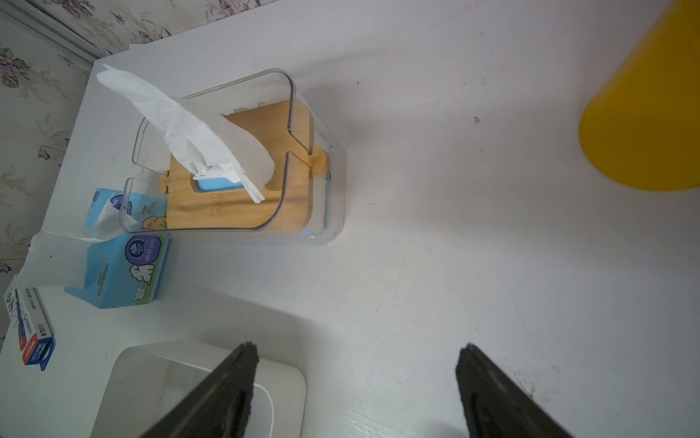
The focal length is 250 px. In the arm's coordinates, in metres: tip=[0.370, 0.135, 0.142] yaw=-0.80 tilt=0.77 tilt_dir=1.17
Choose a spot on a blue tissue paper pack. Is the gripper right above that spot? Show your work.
Blue tissue paper pack: pixel (125, 260)
Spot straight below the gripper: (407, 313)
Error right in the image ~ -0.337 m
Error up in the image ~ 0.045 m
Image right, in the arm's axes = (cos(yaw), sin(yaw)) = (cos(-0.80), sin(-0.80)) = (0.697, -0.717)
Image up, in the arm's axes = (-sin(yaw), cos(yaw)) = (0.717, 0.697)
Move = error right * image right + error up * image up = -0.337 * (0.697, -0.717) + 0.045 * (0.717, 0.697) = (-0.203, 0.273) m
Goal = tip + move = (0.370, 0.135) + (-0.203, 0.273) = (0.167, 0.408) m
Distance to move = sqrt((-0.203)**2 + 0.273**2) = 0.340 m
Lined up (within 0.02 m)? 0.340 >= 0.02, so no
